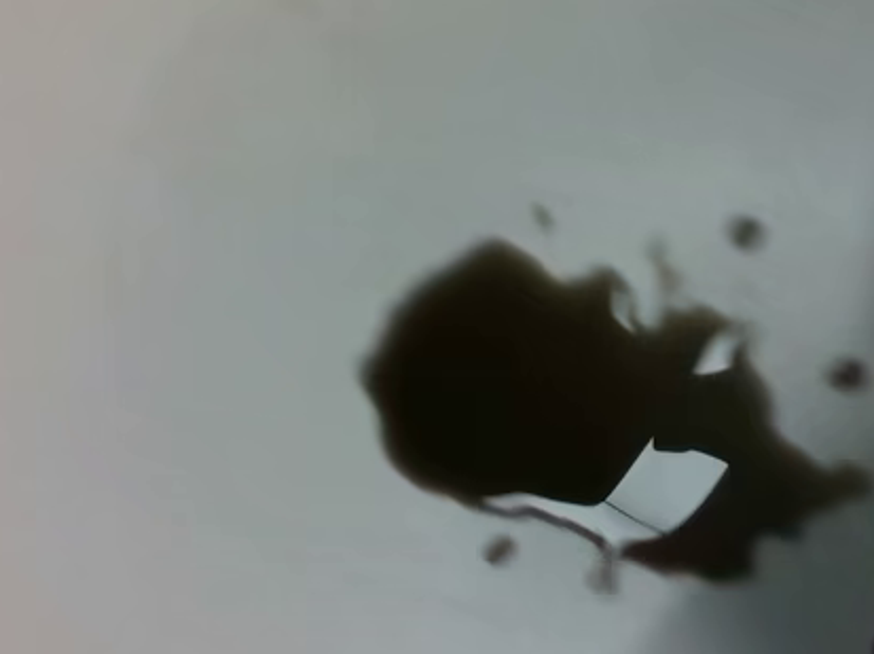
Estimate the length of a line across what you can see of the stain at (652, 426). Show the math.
Actual size ~ 6.7 cm
Edge pixels: (383, 334), (856, 496)
Size in pixels = sqrt((856 - 383)**2 + (496 - 334)**2) = 500 px
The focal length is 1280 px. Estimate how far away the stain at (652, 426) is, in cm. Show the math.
Distance = focal length * actual size / size in pixels = 1280 * 6.7 / 500 = 17.2 cm
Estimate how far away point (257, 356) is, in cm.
18.1
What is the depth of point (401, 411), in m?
0.179
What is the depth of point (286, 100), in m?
0.173
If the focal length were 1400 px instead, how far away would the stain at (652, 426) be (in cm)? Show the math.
Distance = focal length * actual size / size in pixels = 1400 * 6.7 / 500 = 18.8 cm
